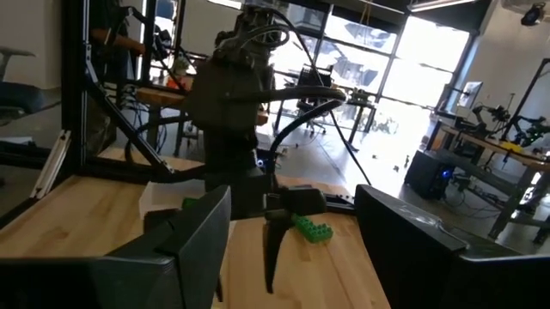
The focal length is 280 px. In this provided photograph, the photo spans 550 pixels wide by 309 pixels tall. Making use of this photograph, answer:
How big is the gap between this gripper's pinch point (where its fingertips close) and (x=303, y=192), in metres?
0.18

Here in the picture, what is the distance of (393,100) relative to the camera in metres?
4.58

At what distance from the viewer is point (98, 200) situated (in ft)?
1.91

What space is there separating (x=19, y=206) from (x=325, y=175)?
2.90 metres

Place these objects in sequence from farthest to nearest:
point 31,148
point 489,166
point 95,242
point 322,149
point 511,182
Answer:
point 322,149
point 489,166
point 511,182
point 31,148
point 95,242

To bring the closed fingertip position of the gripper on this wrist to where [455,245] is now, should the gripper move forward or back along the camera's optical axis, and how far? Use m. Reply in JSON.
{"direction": "back", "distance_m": 0.046}

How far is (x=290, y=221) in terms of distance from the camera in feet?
0.95

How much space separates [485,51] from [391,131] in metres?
1.83

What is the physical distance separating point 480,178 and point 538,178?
1.485 ft

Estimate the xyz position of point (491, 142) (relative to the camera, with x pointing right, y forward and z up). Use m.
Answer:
(2.349, 3.009, 0.121)

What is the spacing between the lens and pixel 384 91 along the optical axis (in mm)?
4676

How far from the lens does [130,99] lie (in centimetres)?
165.3

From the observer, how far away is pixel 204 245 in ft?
0.24

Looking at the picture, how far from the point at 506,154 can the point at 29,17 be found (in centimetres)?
483.8

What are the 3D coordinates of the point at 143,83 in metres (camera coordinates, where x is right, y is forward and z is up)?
(-0.777, 1.683, 0.418)

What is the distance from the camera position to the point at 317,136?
473.1 centimetres

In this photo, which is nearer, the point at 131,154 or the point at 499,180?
the point at 131,154

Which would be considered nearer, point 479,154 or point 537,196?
point 537,196

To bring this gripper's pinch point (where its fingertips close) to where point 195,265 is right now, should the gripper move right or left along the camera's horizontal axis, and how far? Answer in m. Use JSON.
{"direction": "left", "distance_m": 0.029}

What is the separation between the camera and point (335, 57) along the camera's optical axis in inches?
177.79

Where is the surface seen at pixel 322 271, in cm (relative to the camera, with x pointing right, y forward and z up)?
(9.4, 53.6, -22.6)

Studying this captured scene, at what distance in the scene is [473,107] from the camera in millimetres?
3479

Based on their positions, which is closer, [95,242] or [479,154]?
[95,242]

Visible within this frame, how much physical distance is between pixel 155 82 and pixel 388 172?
3.22m

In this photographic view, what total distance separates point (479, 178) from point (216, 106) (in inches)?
142.11

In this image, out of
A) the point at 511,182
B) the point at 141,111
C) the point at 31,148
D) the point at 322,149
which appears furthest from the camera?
the point at 322,149

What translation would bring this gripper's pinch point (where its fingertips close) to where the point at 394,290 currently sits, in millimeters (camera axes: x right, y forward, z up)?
(25, -26, -22)
